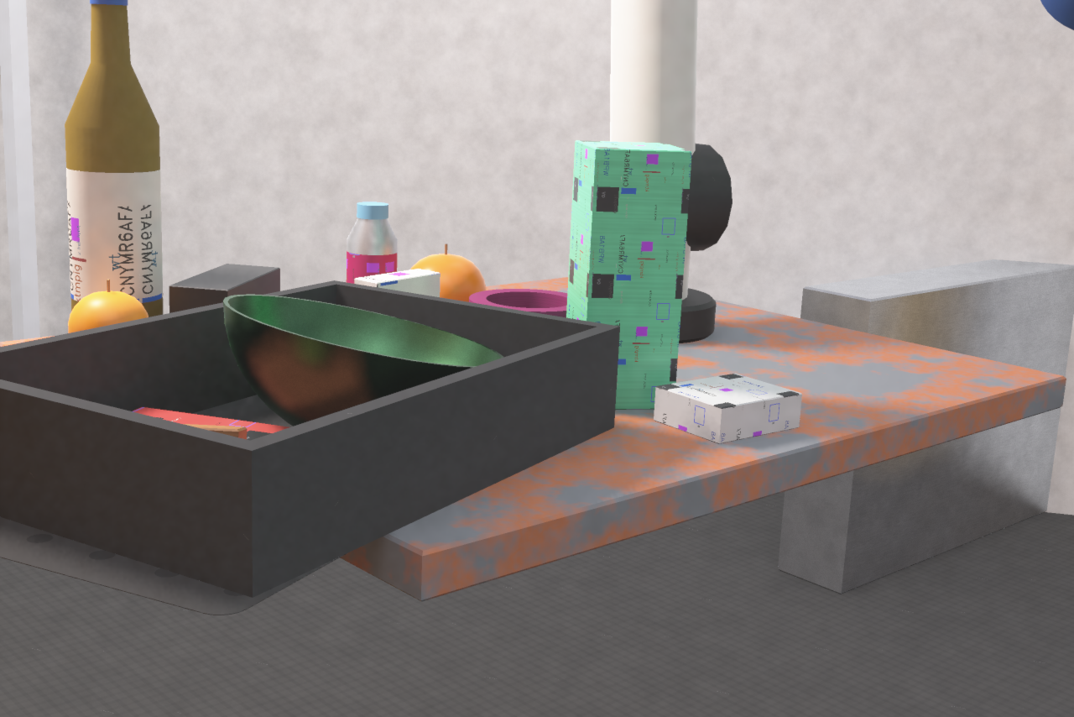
Of the bowl located at x=331, y=369 and the bottle located at x=113, y=172, the one with the larger depth is the bottle.
The actual distance between the bowl located at x=331, y=369 and the box located at x=631, y=256 is close to 283 millimetres.
The box located at x=631, y=256 is at a depth of 999 millimetres.
Checking the surface at x=750, y=11 against the surface at x=357, y=533, the one with less depth is the surface at x=357, y=533.
The straight-line distance between the surface at x=157, y=359 and the bottle located at x=113, y=172 is 258 millimetres.
From the viewpoint of this photo, the surface at x=190, y=203 is 3518 millimetres away.
